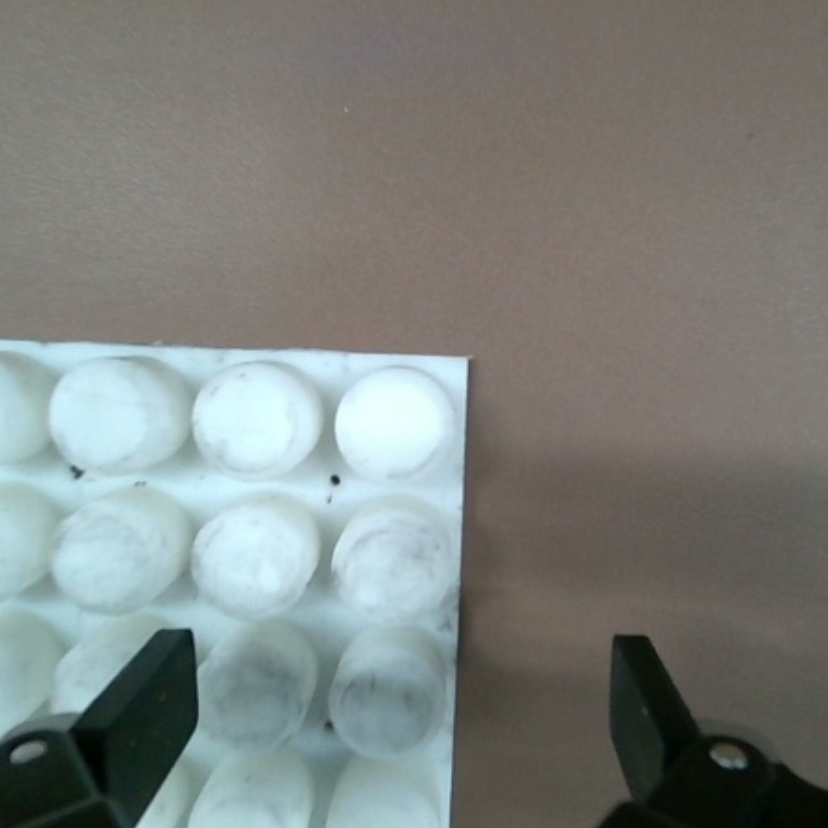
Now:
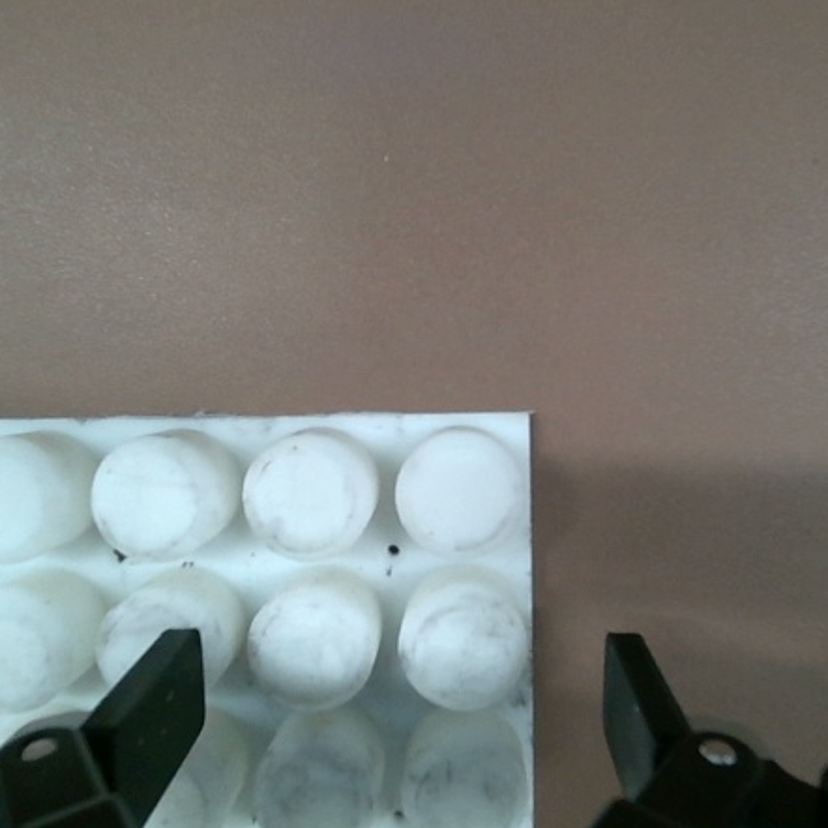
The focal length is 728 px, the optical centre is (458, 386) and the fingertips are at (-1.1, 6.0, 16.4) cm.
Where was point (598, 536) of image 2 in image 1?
[527, 477]
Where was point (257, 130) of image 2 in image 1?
[223, 75]
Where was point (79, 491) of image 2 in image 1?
[38, 409]
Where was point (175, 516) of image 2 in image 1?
[127, 433]
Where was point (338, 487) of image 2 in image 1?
[281, 414]
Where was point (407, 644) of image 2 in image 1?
[339, 563]
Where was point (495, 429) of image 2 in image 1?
[434, 371]
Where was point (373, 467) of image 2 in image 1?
[317, 399]
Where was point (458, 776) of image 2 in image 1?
[381, 685]
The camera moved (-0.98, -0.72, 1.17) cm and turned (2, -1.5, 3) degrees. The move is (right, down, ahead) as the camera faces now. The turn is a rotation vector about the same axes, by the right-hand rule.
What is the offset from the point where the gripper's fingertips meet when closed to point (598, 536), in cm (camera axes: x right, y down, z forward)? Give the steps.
Match in image 1: (527, 477)
Lens distortion: small
Without the rotation = (527, 477) rotated by (-2, 1.5, -3) degrees = (552, 499)
Disparity in x = 552 - 598 = -46 px
Pixels from centre = 552 - 458 = 94 px
Depth = (focal length · move right - pixels from centre · move ahead) / disparity = (728 · (-0.98) - 94 · 1.17) / (-46) = (-713.44 - 109.98) / (-46) = -823.42 / (-46) = 17.9 cm
Right of the camera = (x - centre x) · depth / focal length = (598 - 458) · 17.9 / 728 = 3.4 cm
Down from the camera = (y - centre y) · depth / focal length = (536 - 386) · 17.9 / 728 = 3.7 cm
Offset = (right, down, depth) - fingertips = (3.4, 3.7, 17.9) - (-1.1, 6.0, 16.4) = (4.5, -2.3, 1.5) cm
Would closing now pinch that exact spot? no
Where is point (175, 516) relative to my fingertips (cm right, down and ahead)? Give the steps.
Match in image 1: (127, 433)
Lens distortion: small
Without the rotation = (127, 433) rotated by (-2, 1.5, -3) degrees = (152, 475)
Disparity in y = 475 - 516 = -41 px
Pixels from centre = 475 - 386 = 89 px
Depth = (focal length · move down - pixels from centre · move ahead) / disparity = (728 · (-0.72) - 89 · 1.17) / (-41) = (-524.16 - 104.13) / (-41) = -628.29 / (-41) = 15.3 cm
Right of the camera = (x - centre x) · depth / focal length = (175 - 458) · 15.3 / 728 = -5.9 cm
Down from the camera = (y - centre y) · depth / focal length = (516 - 386) · 15.3 / 728 = 2.7 cm
Offset = (right, down, depth) - fingertips = (-5.9, 2.7, 15.3) - (-1.1, 6.0, 16.4) = (-4.8, -3.3, -1.1) cm
Would closing now pinch that exact spot? no
